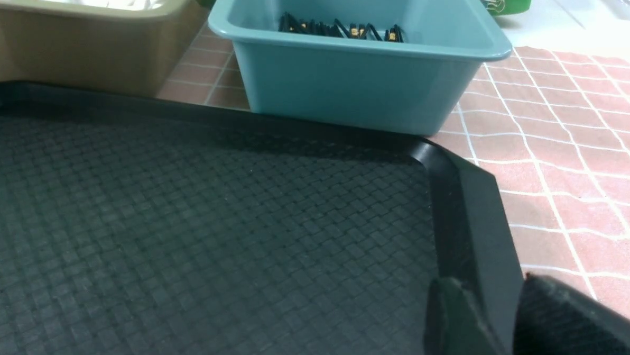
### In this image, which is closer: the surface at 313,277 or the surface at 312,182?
the surface at 313,277

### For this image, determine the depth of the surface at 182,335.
9.8 inches

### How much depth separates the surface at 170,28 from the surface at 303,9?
7.5 inches

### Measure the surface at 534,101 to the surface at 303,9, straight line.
11.6 inches

